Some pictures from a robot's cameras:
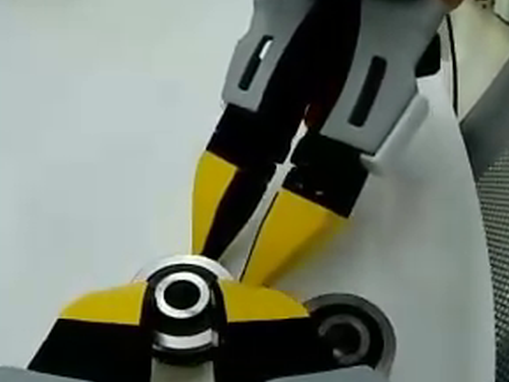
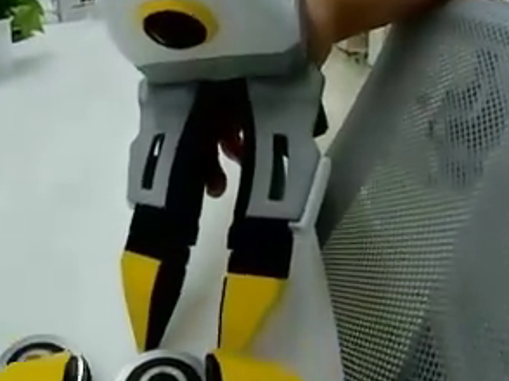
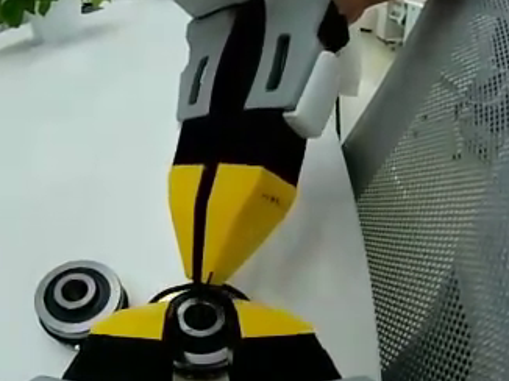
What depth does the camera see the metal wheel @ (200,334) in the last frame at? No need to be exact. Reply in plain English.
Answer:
Roughly 118 mm from the viewpoint.
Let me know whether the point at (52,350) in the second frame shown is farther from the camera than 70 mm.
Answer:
yes
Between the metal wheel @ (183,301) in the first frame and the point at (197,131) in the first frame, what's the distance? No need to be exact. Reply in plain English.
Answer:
Approximately 133 mm.
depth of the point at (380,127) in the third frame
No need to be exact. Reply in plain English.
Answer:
That's 263 mm.
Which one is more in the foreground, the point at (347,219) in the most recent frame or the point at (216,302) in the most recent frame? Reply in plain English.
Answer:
I'd say the point at (216,302) in the most recent frame.
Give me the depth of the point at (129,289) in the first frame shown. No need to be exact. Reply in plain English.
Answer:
That's 105 mm.
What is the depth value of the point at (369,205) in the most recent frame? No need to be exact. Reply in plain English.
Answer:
About 247 mm.
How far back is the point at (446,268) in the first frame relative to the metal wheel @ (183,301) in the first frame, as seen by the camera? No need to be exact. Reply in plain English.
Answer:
Roughly 37 mm.
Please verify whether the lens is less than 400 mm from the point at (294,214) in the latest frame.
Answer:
yes
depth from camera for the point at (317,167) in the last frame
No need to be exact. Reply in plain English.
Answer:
Approximately 253 mm.
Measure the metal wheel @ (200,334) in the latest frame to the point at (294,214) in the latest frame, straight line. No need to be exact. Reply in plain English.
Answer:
approx 108 mm
